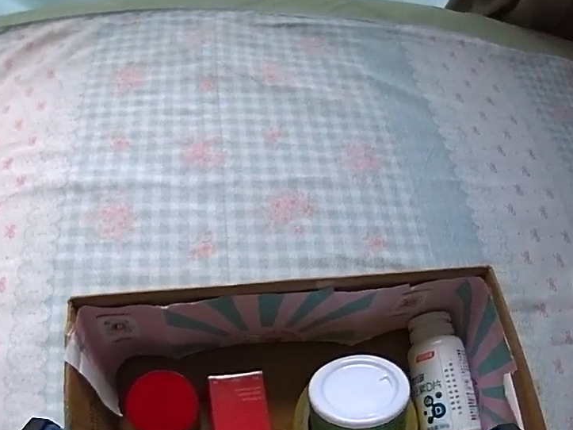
Question: With the gripper at the image centre, which of its sides is less likely to bump the cardboard box at column 109, row 335, left or right? Format: JSON
Answer: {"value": "right"}

Question: Would a gripper starting at the right edge of the image have more or less risk of hitting the cardboard box at column 109, row 335 than one at the left edge? Format: JSON
Answer: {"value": "less"}

